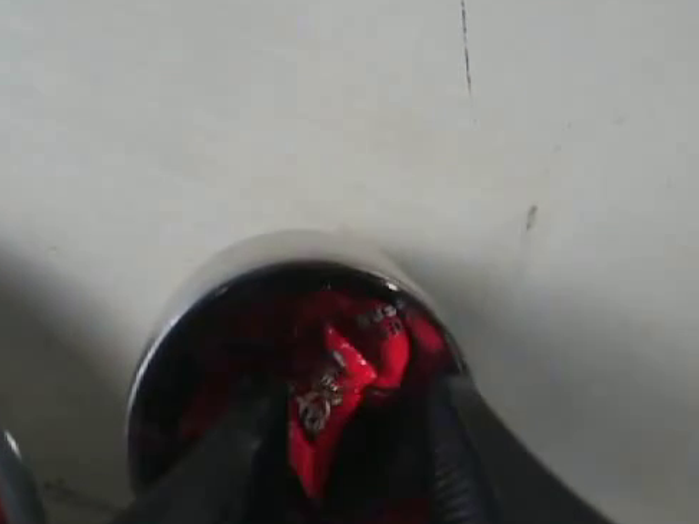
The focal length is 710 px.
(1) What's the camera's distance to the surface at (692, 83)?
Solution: 0.218 meters
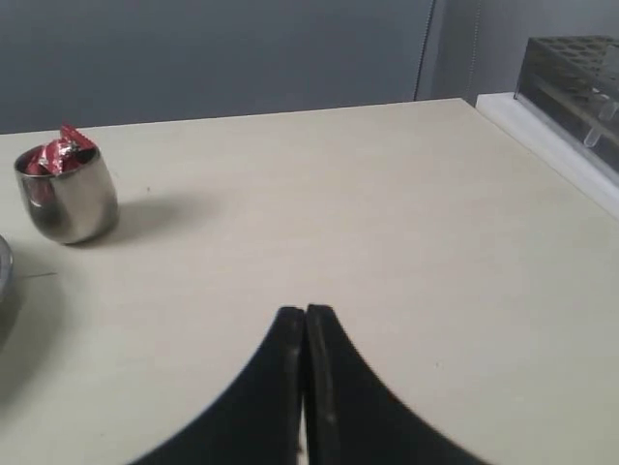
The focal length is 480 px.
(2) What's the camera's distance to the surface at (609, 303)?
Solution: 0.373 meters
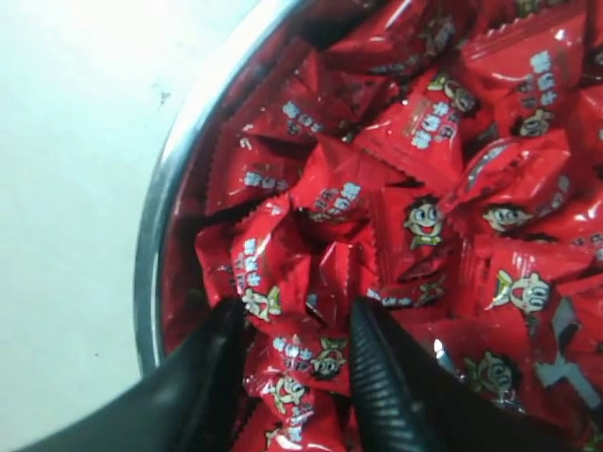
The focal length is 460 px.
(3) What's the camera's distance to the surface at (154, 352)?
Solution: 0.147 meters
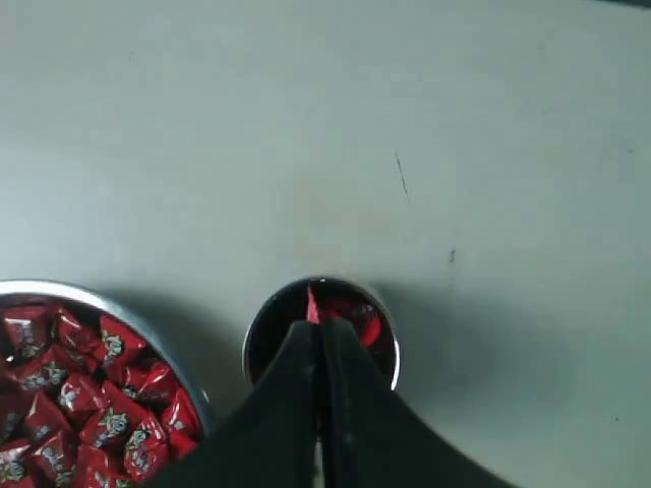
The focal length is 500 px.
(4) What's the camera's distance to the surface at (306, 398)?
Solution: 0.082 meters
